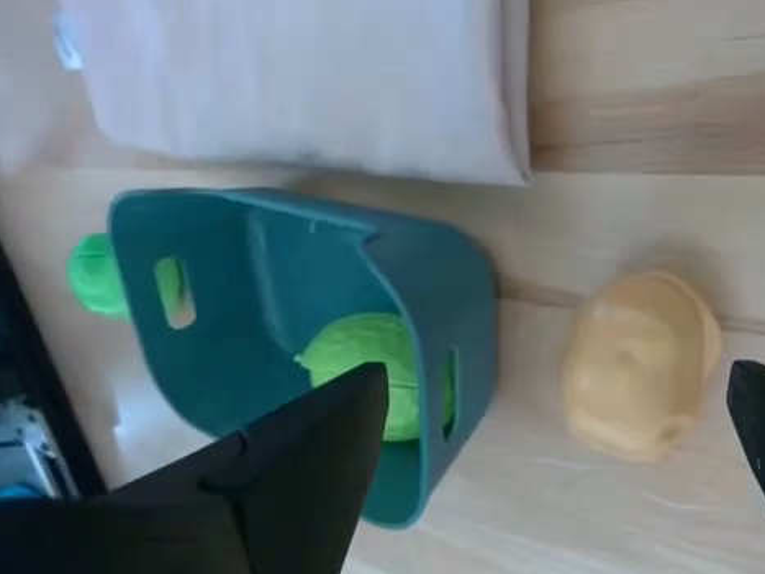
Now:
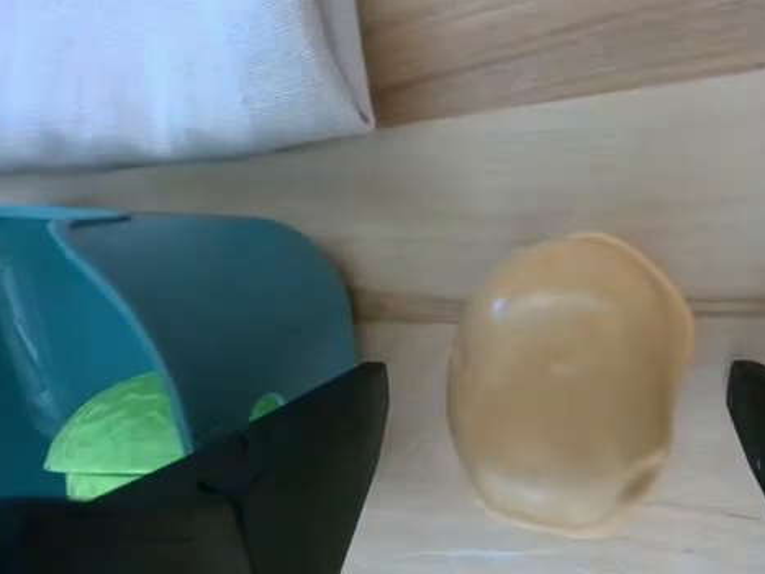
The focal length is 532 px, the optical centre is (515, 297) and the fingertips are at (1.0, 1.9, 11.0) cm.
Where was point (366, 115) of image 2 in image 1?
[525, 173]
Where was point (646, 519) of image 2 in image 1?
[674, 456]
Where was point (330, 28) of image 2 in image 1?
[510, 119]
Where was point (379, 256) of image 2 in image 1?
[518, 256]
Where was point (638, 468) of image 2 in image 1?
[670, 422]
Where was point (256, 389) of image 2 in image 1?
[447, 343]
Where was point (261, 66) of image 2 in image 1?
[462, 136]
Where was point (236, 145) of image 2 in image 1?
[438, 177]
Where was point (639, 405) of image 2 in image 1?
[677, 385]
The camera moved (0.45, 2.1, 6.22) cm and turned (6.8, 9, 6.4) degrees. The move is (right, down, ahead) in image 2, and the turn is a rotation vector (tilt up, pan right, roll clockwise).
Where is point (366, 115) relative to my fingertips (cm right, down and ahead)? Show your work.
Match in image 1: (525, 173)
Lens distortion: small
With the camera's turn undone = (525, 173) rotated by (-6.8, -9, -6.4) degrees = (431, 241)
Disparity in y = 241 − 115 = 126 px
Pixels from centre = 241 − 297 = -56 px
Depth = (focal length × move down − pixels from centre × move ahead) / disparity = (532 × 2.1 − (-56) × 6.22) / 126 = (1117.2 − (-348.32)) / 126 = 1465.52 / 126 = 11.6 cm
Right of the camera = (x − centre x) × depth / focal length = (366 − 515) × 11.6 / 532 = -3.2 cm
Down from the camera = (y − centre y) × depth / focal length = (115 − 297) × 11.6 / 532 = -4.0 cm
Offset = (right, down, depth) − fingertips = (-3.2, -4.0, 11.6) − (1.0, 1.9, 11.0) = (-4.2, -5.9, 0.6) cm
Would closing now pinch that exact spot? no
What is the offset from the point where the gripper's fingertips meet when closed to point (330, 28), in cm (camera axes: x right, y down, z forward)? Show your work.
Match in image 1: (510, 119)
Lens distortion: small
With the camera's turn undone = (510, 119) rotated by (-6.8, -9, -6.4) degrees = (411, 191)
Disparity in y = 191 − 28 = 163 px
Pixels from centre = 191 − 297 = -106 px
Depth = (focal length × move down − pixels from centre × move ahead) / disparity = (532 × 2.1 − (-106) × 6.22) / 163 = (1117.2 − (-659.32)) / 163 = 1776.52 / 163 = 10.9 cm
Right of the camera = (x − centre x) × depth / focal length = (330 − 515) × 10.9 / 532 = -3.8 cm
Down from the camera = (y − centre y) × depth / focal length = (28 − 297) × 10.9 / 532 = -5.5 cm
Offset = (right, down, depth) − fingertips = (-3.8, -5.5, 10.9) − (1.0, 1.9, 11.0) = (-4.8, -7.4, -0.1) cm
Would closing now pinch that exact spot? no
